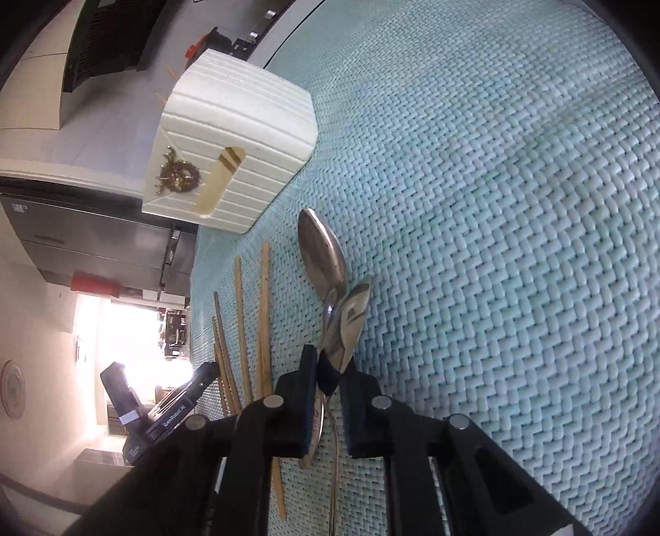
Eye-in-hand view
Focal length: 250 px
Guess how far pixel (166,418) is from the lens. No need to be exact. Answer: 197 millimetres
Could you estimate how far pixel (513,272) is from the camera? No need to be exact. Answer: 69 millimetres
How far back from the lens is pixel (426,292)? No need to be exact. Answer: 97 millimetres
